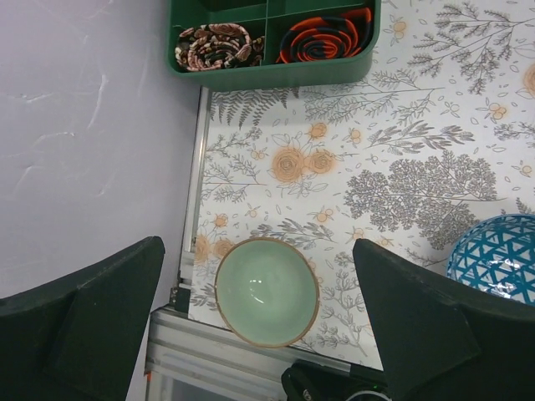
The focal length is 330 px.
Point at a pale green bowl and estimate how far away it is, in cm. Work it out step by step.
Pixel: (267, 291)
Endpoints: (267, 237), (267, 347)
Size in the image = 347 - 237 = 110 px
Actual size ≈ 12.0 cm
Depth = focal length · actual size / size in the image = 330 · 12.0 / 110 = 36.0 cm
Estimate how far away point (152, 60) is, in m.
0.40
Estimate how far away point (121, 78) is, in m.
0.36
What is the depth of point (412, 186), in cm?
36.7
